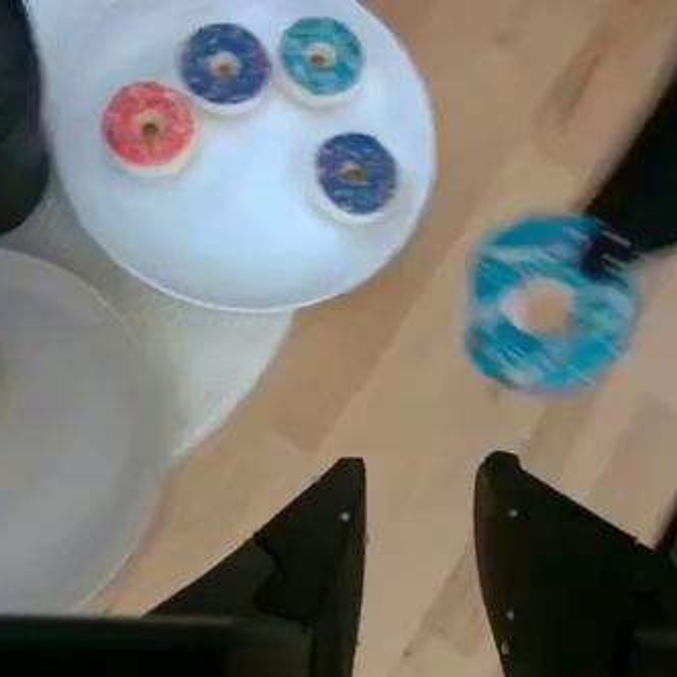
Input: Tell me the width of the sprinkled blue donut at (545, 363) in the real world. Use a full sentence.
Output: To grasp the sprinkled blue donut at (545, 363), the gripper must open about 42 mm.
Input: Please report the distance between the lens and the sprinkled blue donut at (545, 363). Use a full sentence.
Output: The camera's distance to the sprinkled blue donut at (545, 363) comes out to 170 mm.
